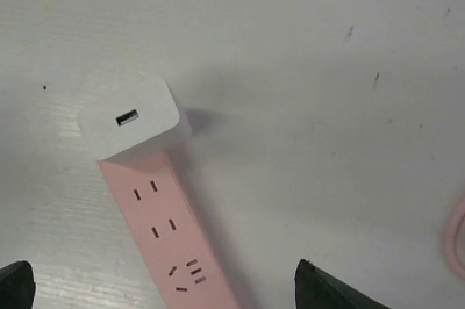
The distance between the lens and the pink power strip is 305 millimetres.
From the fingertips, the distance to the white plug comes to 122 millimetres.
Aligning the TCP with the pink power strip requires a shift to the right.
